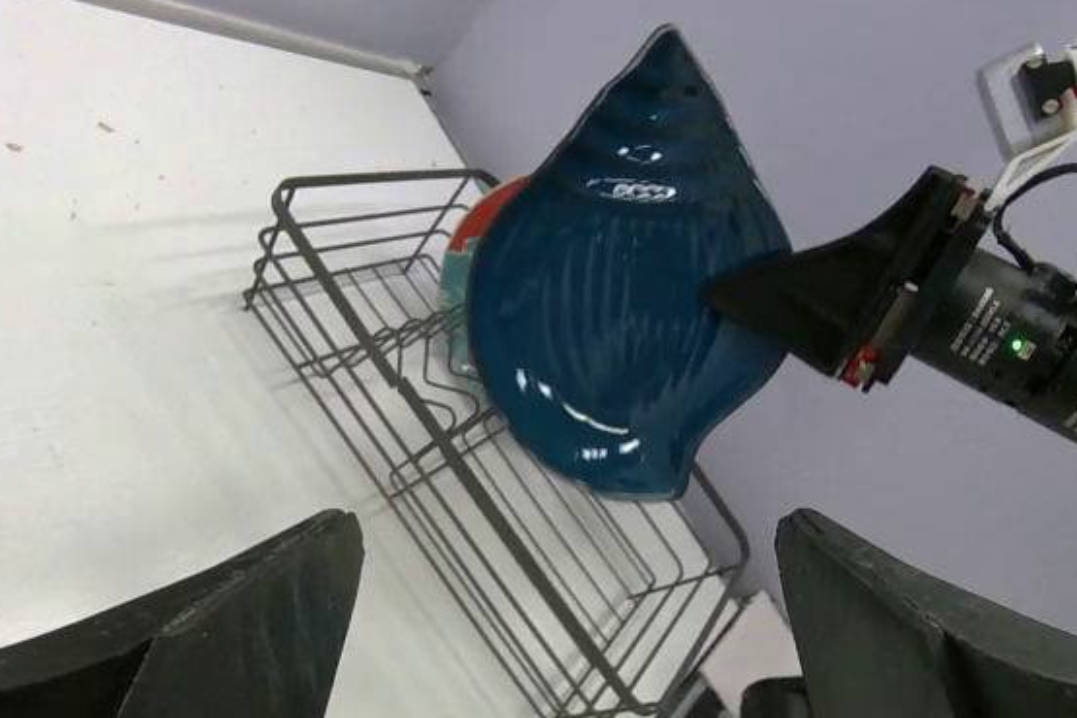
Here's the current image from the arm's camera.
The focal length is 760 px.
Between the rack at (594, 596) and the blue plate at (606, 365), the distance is 323 mm.
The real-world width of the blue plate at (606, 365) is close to 147 mm.
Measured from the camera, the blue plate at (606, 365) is 369 mm away.
